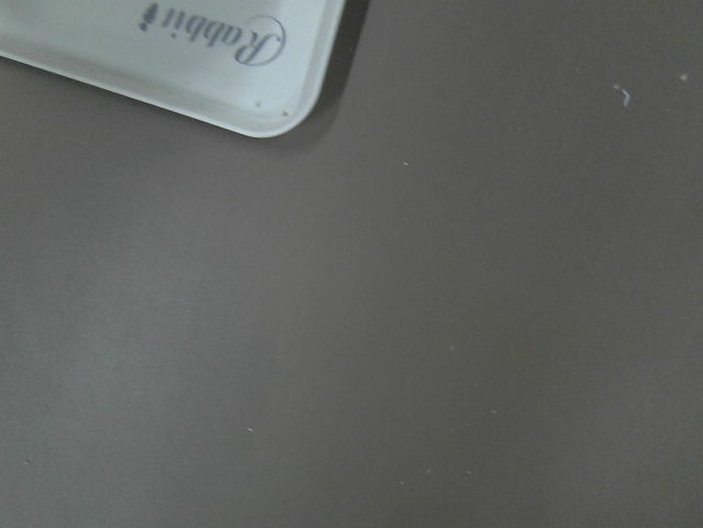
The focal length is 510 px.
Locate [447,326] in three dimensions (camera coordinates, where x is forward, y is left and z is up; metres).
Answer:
(0.299, -0.056, -0.035)

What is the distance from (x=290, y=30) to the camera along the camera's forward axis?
0.896 ft

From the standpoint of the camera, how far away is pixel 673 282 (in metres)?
0.265

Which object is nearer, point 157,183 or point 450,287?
point 450,287

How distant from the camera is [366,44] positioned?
0.268 metres

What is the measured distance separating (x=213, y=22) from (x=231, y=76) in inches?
1.16

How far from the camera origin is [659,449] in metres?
0.290

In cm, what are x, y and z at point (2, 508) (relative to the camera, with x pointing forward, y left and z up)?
(42.8, 29.6, -20.4)

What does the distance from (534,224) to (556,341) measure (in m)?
0.068

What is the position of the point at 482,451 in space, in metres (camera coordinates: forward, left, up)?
(0.315, -0.081, -0.114)

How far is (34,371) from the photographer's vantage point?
379 mm

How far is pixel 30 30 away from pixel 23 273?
16.0 cm

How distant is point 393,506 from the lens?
13.39 inches

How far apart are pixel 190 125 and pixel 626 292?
0.262 metres

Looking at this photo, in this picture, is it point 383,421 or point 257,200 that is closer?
point 257,200

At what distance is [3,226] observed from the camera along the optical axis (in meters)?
0.351

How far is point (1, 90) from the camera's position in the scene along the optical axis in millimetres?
324

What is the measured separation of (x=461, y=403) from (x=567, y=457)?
0.227 feet

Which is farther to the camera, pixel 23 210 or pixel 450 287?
pixel 23 210

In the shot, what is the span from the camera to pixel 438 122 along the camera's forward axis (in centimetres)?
27.0

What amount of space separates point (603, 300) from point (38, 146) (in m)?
0.355

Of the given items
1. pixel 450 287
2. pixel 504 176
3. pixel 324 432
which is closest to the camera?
pixel 504 176

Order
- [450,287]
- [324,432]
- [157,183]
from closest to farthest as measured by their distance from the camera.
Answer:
[450,287], [157,183], [324,432]
